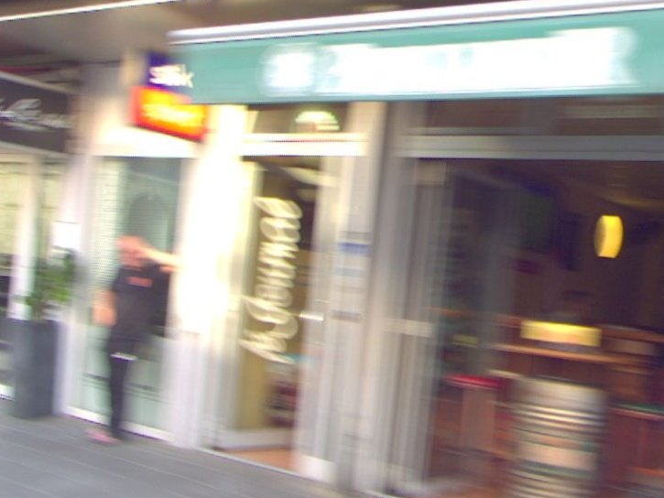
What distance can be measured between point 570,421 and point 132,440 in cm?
374

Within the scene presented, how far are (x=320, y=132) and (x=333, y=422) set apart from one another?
206 cm

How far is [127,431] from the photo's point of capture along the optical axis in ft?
24.9

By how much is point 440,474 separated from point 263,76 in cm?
293

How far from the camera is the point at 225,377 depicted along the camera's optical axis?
716 cm

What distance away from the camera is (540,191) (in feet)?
36.2

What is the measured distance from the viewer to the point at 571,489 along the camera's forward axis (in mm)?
5209

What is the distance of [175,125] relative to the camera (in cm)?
703

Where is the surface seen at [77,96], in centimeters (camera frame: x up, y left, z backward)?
(123, 213, -840)

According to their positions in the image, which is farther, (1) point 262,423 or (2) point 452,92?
(1) point 262,423

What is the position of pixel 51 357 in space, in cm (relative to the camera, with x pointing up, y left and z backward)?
(-91, 235, -816)

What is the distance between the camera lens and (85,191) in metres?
8.33

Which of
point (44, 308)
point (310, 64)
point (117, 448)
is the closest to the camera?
point (310, 64)

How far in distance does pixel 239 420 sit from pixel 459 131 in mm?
3190

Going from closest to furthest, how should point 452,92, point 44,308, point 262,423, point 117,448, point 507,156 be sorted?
point 452,92, point 507,156, point 117,448, point 262,423, point 44,308

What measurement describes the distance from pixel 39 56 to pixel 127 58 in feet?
2.94

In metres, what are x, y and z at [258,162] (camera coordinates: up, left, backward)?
(0.66, 0.56, -7.55)

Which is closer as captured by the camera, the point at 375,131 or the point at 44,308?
the point at 375,131

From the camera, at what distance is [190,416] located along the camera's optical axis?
23.4 feet

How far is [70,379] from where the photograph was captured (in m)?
8.27

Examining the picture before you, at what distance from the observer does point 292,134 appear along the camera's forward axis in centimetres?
757

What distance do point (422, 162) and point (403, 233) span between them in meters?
0.47

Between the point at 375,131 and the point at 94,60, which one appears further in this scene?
the point at 94,60
